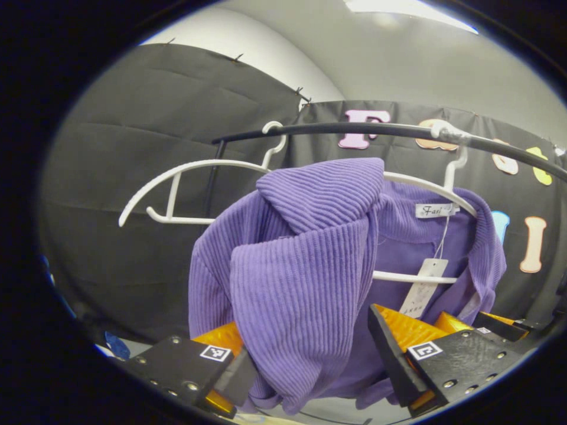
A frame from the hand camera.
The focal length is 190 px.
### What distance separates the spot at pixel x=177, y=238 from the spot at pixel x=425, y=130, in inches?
~37.1 in

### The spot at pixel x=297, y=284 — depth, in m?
Somewhere near 0.079 m.

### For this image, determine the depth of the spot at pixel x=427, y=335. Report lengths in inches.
The camera is 2.3 in from the spot at pixel x=427, y=335.

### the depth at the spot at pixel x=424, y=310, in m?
That's 0.151 m.

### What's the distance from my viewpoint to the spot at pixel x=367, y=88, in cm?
The spot at pixel x=367, y=88 sits about 189.0 cm away.

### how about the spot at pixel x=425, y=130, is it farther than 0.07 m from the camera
Yes

